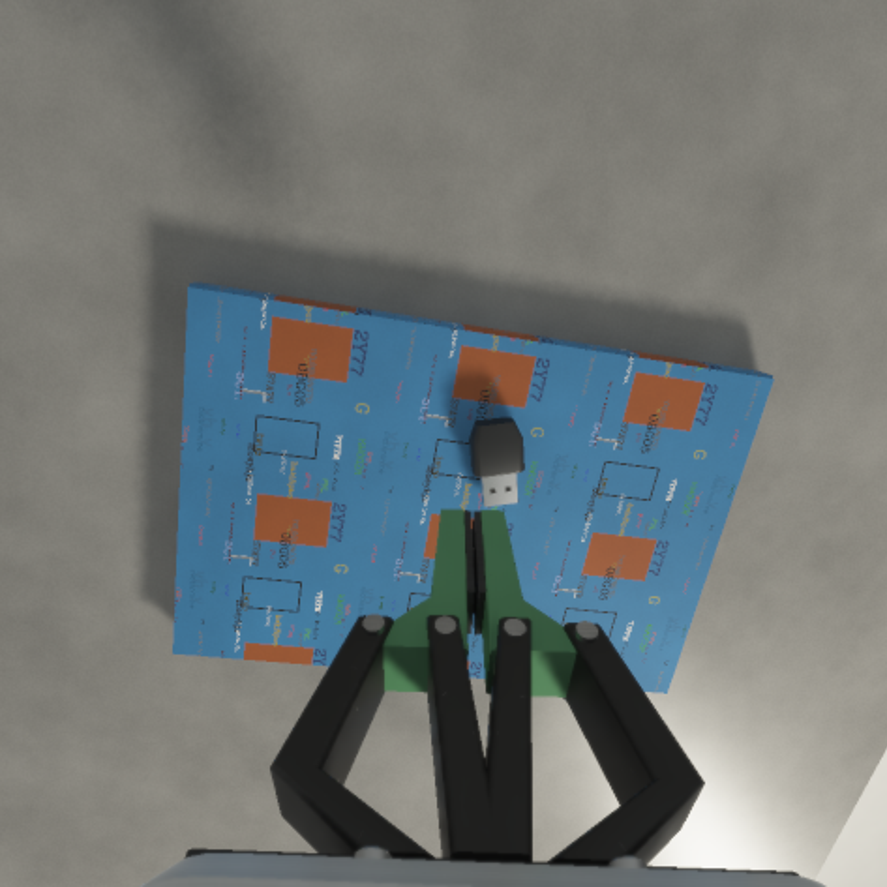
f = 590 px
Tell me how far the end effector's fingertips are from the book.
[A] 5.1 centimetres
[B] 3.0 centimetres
A
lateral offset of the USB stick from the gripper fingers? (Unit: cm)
right by 1.0 centimetres
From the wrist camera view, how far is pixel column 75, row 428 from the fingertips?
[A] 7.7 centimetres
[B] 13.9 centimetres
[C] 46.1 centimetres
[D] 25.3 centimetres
B
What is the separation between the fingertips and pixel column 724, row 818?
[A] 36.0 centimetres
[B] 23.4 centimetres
B
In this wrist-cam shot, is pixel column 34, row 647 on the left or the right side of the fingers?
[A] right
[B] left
B
